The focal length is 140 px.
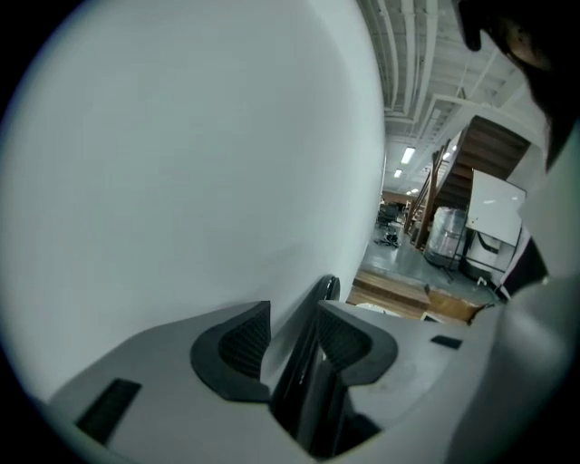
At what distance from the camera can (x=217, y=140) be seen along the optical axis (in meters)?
0.067

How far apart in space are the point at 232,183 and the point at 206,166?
0.070 feet

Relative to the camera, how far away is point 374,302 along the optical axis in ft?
4.404

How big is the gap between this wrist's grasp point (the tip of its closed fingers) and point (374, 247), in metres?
2.981

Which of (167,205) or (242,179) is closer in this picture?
(167,205)

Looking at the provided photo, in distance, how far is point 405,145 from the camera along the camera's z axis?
2.352 meters

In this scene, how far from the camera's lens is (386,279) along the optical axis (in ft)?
5.276

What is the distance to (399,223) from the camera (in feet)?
16.866

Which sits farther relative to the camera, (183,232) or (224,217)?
(224,217)

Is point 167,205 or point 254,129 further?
point 254,129

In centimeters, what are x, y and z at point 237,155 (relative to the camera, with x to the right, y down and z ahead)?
(-3.7, -5.4, 8.2)

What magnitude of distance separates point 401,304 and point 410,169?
16.233 feet

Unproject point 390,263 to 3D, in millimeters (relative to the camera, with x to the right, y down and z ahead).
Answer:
(1605, 485, 1936)

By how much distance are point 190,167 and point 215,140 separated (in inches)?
0.90

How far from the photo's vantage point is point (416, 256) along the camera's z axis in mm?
2259

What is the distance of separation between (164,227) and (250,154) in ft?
0.245

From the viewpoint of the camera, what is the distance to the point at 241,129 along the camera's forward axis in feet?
0.254

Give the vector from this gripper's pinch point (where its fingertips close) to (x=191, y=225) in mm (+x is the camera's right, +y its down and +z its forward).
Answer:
(-67, -58, -41)

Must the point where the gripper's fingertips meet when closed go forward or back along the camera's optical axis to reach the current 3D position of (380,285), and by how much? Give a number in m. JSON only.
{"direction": "forward", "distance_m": 1.393}

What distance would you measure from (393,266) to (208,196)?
8.005 ft

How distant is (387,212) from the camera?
197.11 inches

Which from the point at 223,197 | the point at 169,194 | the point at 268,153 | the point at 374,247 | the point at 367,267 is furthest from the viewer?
the point at 374,247

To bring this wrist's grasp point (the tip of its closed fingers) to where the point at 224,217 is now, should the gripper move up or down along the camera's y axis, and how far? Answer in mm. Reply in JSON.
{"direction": "up", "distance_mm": 64}

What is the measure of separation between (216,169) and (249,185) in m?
0.030

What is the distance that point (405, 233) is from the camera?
4.174 meters

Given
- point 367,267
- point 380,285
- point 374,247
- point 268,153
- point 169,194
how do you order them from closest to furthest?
point 169,194 → point 268,153 → point 380,285 → point 367,267 → point 374,247

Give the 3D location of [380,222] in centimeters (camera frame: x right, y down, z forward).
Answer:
(369.3, -47.4, 515.4)
